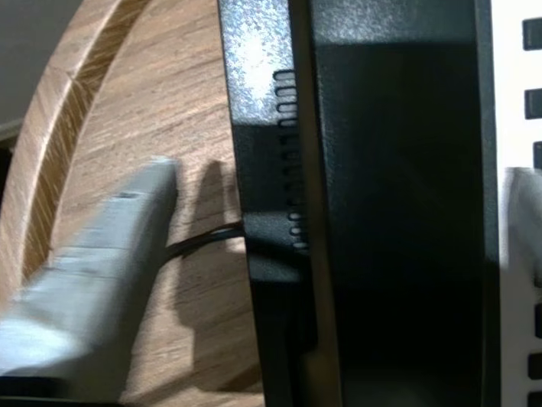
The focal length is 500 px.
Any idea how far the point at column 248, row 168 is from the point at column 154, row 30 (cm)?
About 7.7 centimetres
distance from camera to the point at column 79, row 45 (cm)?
About 18.8 centimetres
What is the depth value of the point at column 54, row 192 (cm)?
About 19.0 centimetres
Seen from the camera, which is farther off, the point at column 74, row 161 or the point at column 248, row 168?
The point at column 74, row 161
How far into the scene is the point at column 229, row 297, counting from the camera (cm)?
About 18.5 centimetres
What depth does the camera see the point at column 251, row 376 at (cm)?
About 18.9 centimetres
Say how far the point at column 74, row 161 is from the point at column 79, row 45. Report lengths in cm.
About 4.3 centimetres
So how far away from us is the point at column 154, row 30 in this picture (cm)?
About 18.5 centimetres
